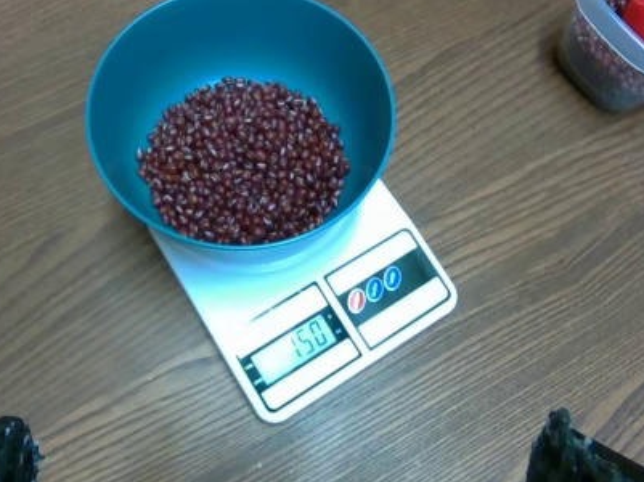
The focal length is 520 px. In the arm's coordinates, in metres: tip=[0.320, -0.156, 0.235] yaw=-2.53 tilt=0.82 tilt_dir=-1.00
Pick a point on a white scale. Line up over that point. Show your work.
White scale: at (257, 270)
Where the gripper would land: (269, 455)
Offset right in the picture ~ -0.010 m
Offset up in the picture ~ 0.110 m
Picture right, in the arm's axes = (cos(yaw), sin(yaw)) = (cos(-2.53), sin(-2.53)) = (-0.819, -0.574)
Picture up, in the arm's axes = (-sin(yaw), cos(yaw)) = (0.574, -0.819)
Move = offset right * picture right + offset up * picture up = -0.010 * (-0.819, -0.574) + 0.110 * (0.574, -0.819) = (0.071, -0.084) m
Target = tip + move = (0.320, -0.156) + (0.071, -0.084) = (0.391, -0.240) m
Length of the move = sqrt(0.071**2 + (-0.084)**2) = 0.110 m
Already lined up (within 0.02 m)? 0.110 >= 0.02, so no
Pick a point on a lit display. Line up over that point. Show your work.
Lit display: at (318, 338)
Where the gripper would land: (269, 455)
Offset right in the picture ~ 0.029 m
Offset up in the picture ~ 0.070 m
Picture right, in the arm's axes = (cos(yaw), sin(yaw)) = (cos(-2.53), sin(-2.53)) = (-0.819, -0.574)
Picture up, in the arm's axes = (-sin(yaw), cos(yaw)) = (0.574, -0.819)
Move = offset right * picture right + offset up * picture up = 0.029 * (-0.819, -0.574) + 0.070 * (0.574, -0.819) = (0.016, -0.074) m
Target = tip + move = (0.320, -0.156) + (0.016, -0.074) = (0.336, -0.230) m
Length of the move = sqrt(0.016**2 + (-0.074)**2) = 0.076 m
Already lined up (within 0.02 m)? 0.076 >= 0.02, so no
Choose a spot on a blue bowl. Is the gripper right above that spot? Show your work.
Blue bowl: at (124, 85)
Where the gripper would land: (269, 455)
Offset right in the picture ~ -0.092 m
Offset up in the picture ~ 0.204 m
Picture right, in the arm's axes = (cos(yaw), sin(yaw)) = (cos(-2.53), sin(-2.53)) = (-0.819, -0.574)
Picture up, in the arm's axes = (-sin(yaw), cos(yaw)) = (0.574, -0.819)
Move = offset right * picture right + offset up * picture up = -0.092 * (-0.819, -0.574) + 0.204 * (0.574, -0.819) = (0.192, -0.114) m
Target = tip + move = (0.320, -0.156) + (0.192, -0.114) = (0.512, -0.270) m
Length of the move = sqrt(0.192**2 + (-0.114)**2) = 0.223 m
Lined up (within 0.02 m)? 0.223 >= 0.02, so no
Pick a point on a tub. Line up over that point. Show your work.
Tub: at (596, 66)
Where the gripper would land: (269, 455)
Offset right in the picture ~ 0.236 m
Offset up in the picture ~ 0.273 m
Picture right, in the arm's axes = (cos(yaw), sin(yaw)) = (cos(-2.53), sin(-2.53)) = (-0.819, -0.574)
Picture up, in the arm's axes = (-sin(yaw), cos(yaw)) = (0.574, -0.819)
Move = offset right * picture right + offset up * picture up = 0.236 * (-0.819, -0.574) + 0.273 * (0.574, -0.819) = (-0.037, -0.359) m
Target = tip + move = (0.320, -0.156) + (-0.037, -0.359) = (0.283, -0.515) m
Length of the move = sqrt((-0.037)**2 + (-0.359)**2) = 0.361 m
Already lined up (within 0.02 m)? 0.361 >= 0.02, so no
